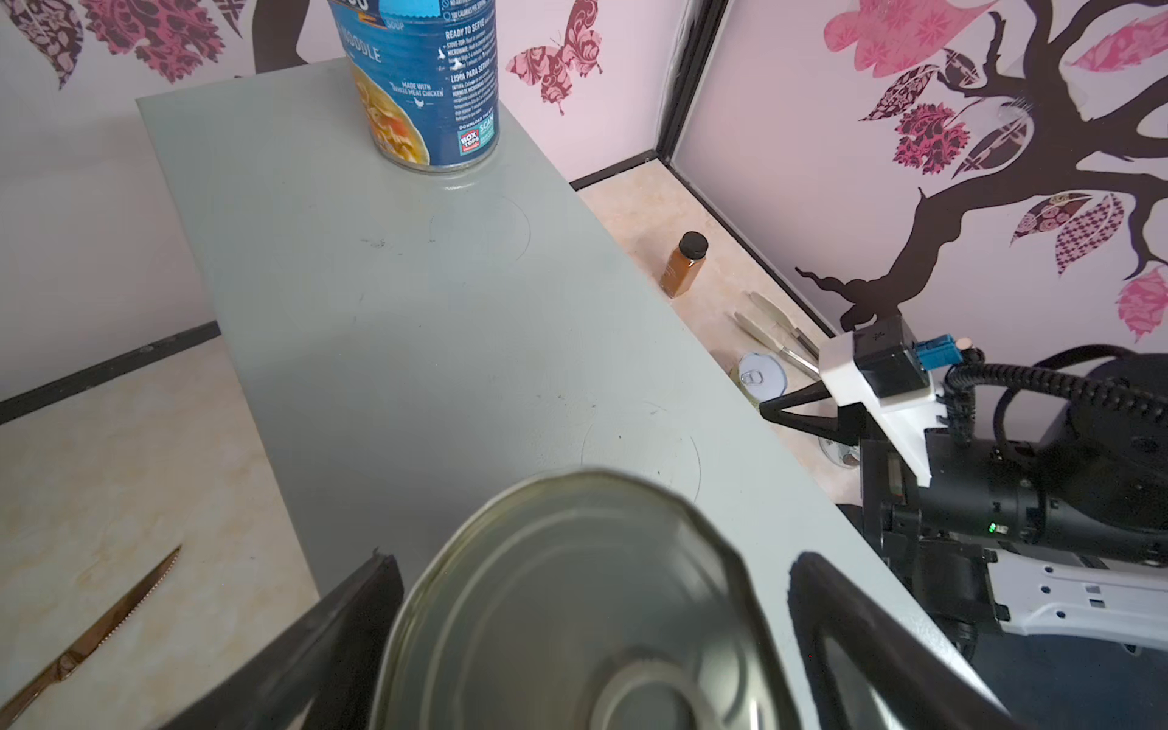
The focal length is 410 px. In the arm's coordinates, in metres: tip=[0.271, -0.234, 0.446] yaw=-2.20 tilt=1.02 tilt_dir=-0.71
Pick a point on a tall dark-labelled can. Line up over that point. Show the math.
Tall dark-labelled can: at (420, 47)
Where the gripper would land: (586, 582)
Error right in the image ~ -0.082 m
Error up in the image ~ 0.218 m
Image right, in the arm's axes = (cos(yaw), sin(yaw)) = (cos(-2.20), sin(-2.20)) = (-0.589, -0.808)
Image up, in the arm's axes = (-sin(yaw), cos(yaw)) = (0.808, -0.589)
Move = error right * image right + error up * image up = -0.082 * (-0.589, -0.808) + 0.218 * (0.808, -0.589) = (0.224, -0.062) m
Goal = tip + move = (0.271, -0.234) + (0.224, -0.062) = (0.495, -0.296) m
Distance to move = sqrt(0.224**2 + (-0.062)**2) = 0.232 m
Lined up before the move (within 0.02 m)? 0.232 >= 0.02, so no
